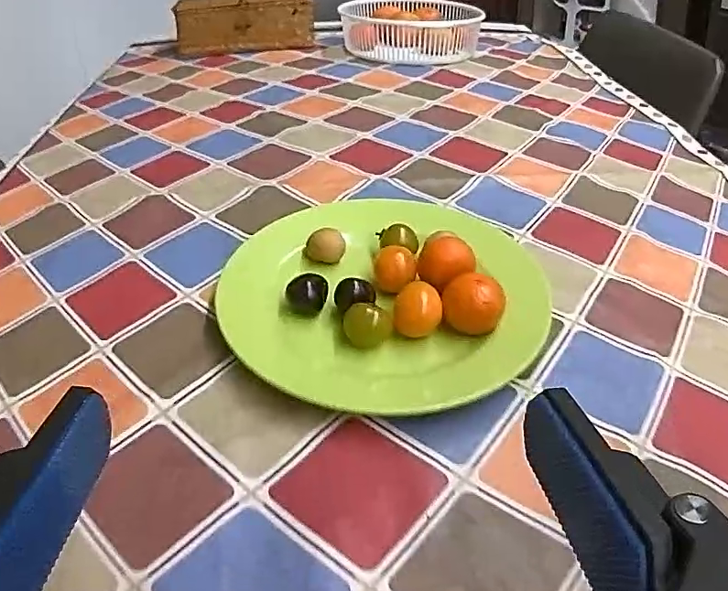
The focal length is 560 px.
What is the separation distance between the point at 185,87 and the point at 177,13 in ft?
0.703

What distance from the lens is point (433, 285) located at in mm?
370

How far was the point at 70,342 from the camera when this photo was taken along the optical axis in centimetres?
34.5

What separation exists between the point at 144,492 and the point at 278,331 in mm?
132

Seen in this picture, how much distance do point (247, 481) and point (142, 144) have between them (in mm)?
476

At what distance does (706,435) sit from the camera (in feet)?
0.943

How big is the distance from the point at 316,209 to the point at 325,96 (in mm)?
348

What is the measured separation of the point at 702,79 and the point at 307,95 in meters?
0.566

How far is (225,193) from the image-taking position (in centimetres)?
50.9

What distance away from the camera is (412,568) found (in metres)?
0.237

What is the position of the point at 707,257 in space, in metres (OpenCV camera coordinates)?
(0.306, -0.026, 0.434)

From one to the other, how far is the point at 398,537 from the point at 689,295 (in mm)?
299

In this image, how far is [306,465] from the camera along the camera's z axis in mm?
282

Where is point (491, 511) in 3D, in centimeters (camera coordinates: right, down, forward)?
(6.4, 10.7, 26.0)

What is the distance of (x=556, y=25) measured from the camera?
2.063 m

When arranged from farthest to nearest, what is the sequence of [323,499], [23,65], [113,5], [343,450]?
[113,5] > [23,65] > [343,450] > [323,499]

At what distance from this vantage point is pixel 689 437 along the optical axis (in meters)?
0.288

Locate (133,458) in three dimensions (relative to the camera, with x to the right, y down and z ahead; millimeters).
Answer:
(-122, 91, 277)

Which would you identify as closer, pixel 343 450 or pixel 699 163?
pixel 343 450

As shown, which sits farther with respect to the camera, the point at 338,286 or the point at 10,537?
the point at 338,286

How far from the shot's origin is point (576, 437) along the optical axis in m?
0.096

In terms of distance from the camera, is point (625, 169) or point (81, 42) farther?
point (81, 42)

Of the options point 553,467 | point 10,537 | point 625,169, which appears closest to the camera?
point 10,537
